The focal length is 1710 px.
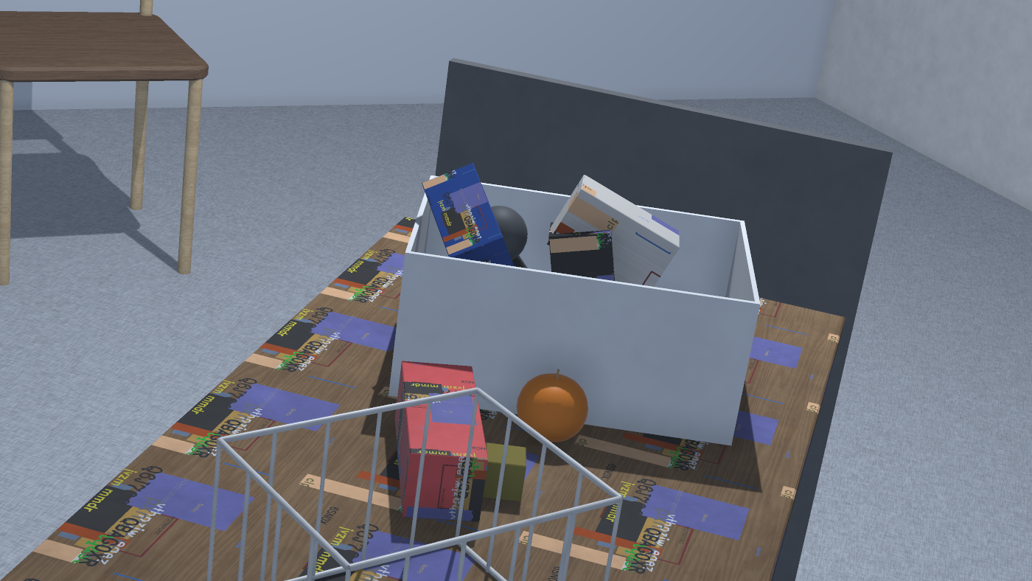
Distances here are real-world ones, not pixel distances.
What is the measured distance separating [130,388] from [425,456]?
164.3 centimetres

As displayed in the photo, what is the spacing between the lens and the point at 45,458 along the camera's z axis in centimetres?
286.7

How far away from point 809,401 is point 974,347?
1.979 m

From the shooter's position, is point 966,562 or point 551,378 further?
point 966,562

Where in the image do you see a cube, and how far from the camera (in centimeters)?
(511, 472), 168.6 centimeters

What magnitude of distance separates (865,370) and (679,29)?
196.5 cm

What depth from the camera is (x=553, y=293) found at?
182.0cm

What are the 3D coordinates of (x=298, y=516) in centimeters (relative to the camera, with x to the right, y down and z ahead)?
(-16.6, 17.2, 130.2)

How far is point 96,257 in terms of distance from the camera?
367.1 centimetres

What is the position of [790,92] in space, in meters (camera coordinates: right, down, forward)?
(0.906, -0.653, 5.646)

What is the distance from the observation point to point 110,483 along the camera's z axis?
1.629 meters

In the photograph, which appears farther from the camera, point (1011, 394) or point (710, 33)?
point (710, 33)

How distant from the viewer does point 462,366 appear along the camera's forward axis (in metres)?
1.806

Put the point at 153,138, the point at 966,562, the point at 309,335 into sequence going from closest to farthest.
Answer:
the point at 309,335 < the point at 966,562 < the point at 153,138

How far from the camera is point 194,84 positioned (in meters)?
3.490

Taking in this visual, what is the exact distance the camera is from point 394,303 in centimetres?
211.2

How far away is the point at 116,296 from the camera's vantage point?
3504 mm

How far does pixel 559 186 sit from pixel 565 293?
0.693 m
